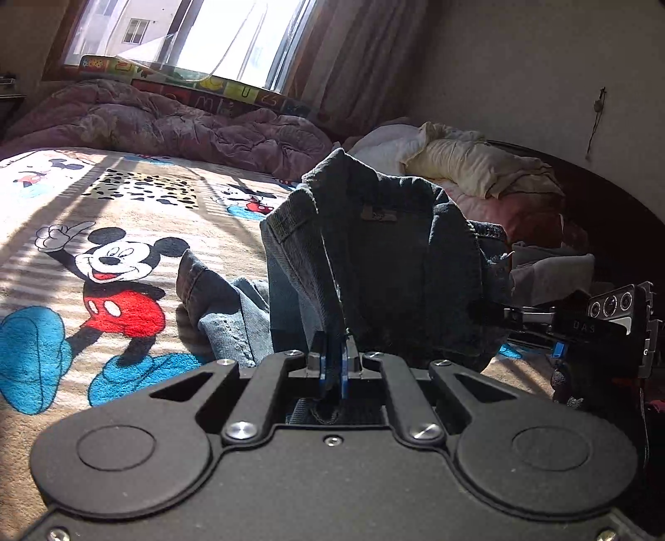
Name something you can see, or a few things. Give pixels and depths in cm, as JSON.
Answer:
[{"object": "purple duvet", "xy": [174, 124], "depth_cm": 111.4}, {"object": "Mickey Mouse blanket", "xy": [104, 233], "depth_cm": 35.9}]

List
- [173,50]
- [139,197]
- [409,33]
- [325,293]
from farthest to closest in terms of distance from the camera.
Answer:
1. [409,33]
2. [173,50]
3. [139,197]
4. [325,293]

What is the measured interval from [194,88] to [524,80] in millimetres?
1687

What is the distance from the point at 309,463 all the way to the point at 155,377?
0.646 ft

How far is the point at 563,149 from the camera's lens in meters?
1.03

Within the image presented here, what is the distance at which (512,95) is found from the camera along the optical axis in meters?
1.23

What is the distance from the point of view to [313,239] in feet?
0.45

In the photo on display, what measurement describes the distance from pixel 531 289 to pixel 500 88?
128.6 cm

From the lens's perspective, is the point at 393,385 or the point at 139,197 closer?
the point at 393,385

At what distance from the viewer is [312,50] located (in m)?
1.46

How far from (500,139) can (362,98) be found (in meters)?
0.85

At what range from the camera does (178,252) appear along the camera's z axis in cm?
38.2

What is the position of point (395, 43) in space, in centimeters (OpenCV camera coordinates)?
(39.2, -142.6, 156.6)

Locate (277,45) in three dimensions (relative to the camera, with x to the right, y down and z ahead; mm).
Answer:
(-325, -1278, 1427)

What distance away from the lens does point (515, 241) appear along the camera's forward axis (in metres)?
0.70

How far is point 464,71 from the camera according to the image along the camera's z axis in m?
1.46

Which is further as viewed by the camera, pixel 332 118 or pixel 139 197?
pixel 332 118

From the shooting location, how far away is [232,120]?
1382mm
